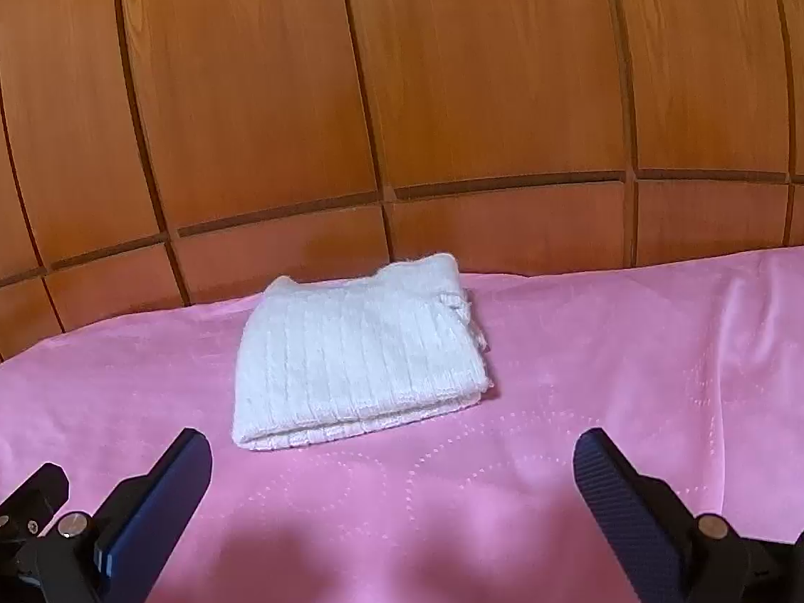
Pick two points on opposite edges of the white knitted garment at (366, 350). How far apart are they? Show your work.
True size ≈ 22.5 cm
Edge pixels: (236, 369), (480, 334)
Size in the image = √((480 - 236)² + (369 - 334)²) = 246 px
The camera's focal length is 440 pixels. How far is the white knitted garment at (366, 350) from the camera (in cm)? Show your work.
Distance = focal length · true size / size in the image = 440 · 22.5 / 246 = 40.2 cm
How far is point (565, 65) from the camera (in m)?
0.524
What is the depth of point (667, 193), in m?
0.599
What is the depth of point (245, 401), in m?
0.363
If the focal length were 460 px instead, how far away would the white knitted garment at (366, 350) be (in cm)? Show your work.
Distance = focal length · true size / size in the image = 460 · 22.5 / 246 = 42.1 cm
